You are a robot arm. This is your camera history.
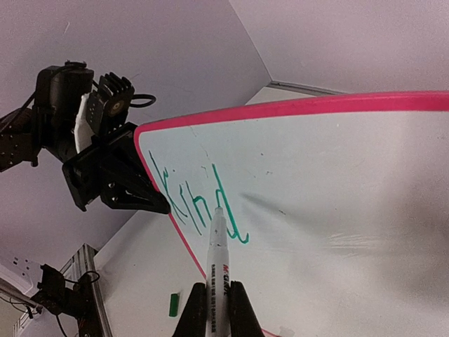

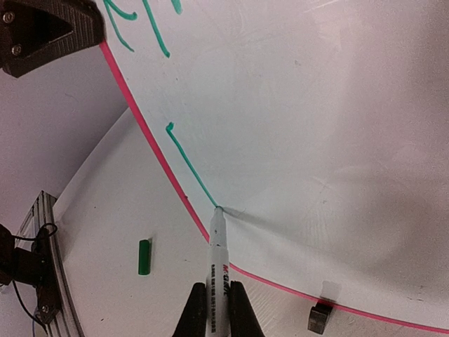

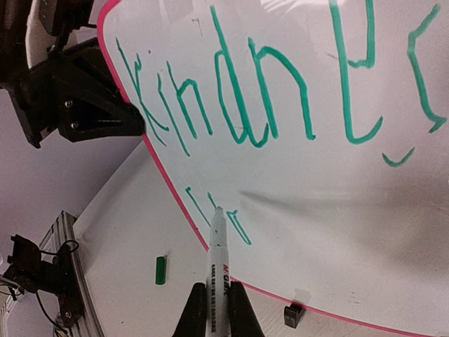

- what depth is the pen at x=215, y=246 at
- It's 10.9 cm away.
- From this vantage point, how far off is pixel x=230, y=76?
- Estimated at 9.6 cm.
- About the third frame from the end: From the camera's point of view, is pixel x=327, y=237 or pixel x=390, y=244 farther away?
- Pixel x=327, y=237 sits farther back.
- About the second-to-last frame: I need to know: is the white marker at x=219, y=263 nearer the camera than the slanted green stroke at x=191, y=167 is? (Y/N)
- Y.
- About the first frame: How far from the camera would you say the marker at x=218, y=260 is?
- I'd estimate 10.1 cm.
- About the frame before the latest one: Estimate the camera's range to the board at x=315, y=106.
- I'd say 6.1 cm.
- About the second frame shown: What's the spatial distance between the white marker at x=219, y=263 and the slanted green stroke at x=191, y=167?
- They're about 4.9 cm apart.
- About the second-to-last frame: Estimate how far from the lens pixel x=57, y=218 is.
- Roughly 42.9 cm.
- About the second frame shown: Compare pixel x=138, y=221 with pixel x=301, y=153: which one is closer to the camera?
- Pixel x=301, y=153 is closest.
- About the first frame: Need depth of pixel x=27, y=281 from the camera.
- About 33.4 cm.
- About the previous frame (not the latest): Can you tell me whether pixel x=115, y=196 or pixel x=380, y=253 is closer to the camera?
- Pixel x=380, y=253.
